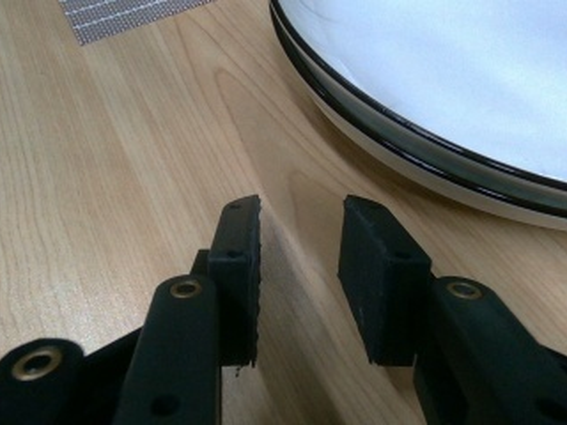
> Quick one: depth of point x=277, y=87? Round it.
15 cm
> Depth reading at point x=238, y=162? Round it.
13 cm
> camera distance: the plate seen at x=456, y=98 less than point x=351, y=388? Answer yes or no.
No
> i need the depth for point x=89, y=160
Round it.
13 cm
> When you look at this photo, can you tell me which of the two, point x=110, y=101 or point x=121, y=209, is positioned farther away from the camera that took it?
Point x=110, y=101
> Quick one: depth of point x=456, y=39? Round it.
14 cm
